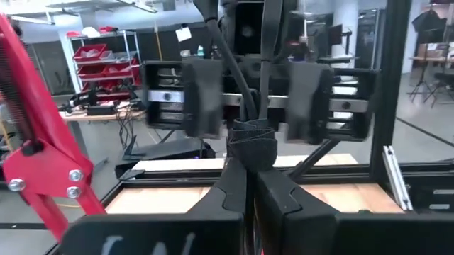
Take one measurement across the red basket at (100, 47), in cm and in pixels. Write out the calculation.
Actual span ≈ 61.0 cm
Edge pixels: (75, 54), (104, 51)
Span in pixels = √((104 − 75)² + (54 − 51)²) = 29 px
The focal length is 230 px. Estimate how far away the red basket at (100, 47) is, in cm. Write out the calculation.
Depth = focal length × actual span ÷ span in pixels = 230 × 61.0 ÷ 29 = 483.8 cm
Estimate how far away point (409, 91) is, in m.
4.145
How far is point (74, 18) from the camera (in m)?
4.643
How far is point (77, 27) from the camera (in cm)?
466.6
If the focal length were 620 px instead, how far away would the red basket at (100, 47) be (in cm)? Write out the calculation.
Depth = focal length × actual span ÷ span in pixels = 620 × 61.0 ÷ 29 = 1304.1 cm
